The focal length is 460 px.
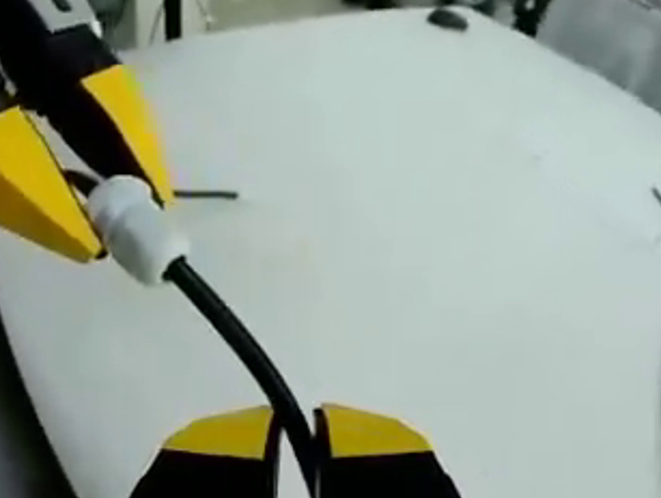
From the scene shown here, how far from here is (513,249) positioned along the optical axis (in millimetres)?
418

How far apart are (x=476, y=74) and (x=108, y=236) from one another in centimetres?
76.2

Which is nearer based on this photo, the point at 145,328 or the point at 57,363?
the point at 57,363

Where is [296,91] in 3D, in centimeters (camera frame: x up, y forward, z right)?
(20.4, 56.7, -4.3)

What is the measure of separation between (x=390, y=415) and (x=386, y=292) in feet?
0.345

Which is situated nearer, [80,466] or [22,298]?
[80,466]

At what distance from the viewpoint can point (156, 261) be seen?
0.106 meters

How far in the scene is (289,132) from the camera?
0.493 meters

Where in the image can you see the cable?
[229,330]

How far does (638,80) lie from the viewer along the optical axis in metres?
0.881

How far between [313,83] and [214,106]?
6.04 inches

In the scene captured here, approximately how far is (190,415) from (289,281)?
0.428ft

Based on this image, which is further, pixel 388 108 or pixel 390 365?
pixel 388 108

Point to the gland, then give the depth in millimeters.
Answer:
[123,220], 107 millimeters

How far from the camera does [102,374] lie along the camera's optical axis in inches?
10.31

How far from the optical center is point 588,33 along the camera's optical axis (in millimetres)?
934

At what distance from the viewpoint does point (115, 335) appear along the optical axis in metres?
0.283

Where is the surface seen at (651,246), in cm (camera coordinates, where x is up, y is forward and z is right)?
(-1.3, 46.6, 40.0)

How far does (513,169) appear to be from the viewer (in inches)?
20.63
